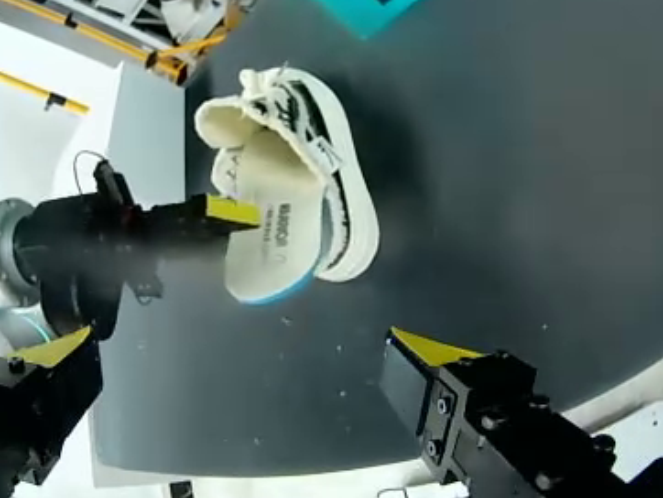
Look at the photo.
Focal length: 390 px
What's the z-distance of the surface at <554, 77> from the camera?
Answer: About 10.0 inches.
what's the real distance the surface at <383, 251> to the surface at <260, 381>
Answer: About 7.4 inches.
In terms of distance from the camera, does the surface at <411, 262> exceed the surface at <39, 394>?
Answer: Yes.
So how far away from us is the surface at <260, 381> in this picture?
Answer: About 15.4 inches.
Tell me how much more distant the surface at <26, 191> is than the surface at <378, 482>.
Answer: About 13.1 inches.
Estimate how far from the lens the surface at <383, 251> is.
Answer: About 13.2 inches.
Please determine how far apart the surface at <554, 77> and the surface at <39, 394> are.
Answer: About 14.0 inches.
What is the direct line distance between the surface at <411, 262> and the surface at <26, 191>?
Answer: About 70.5 inches.
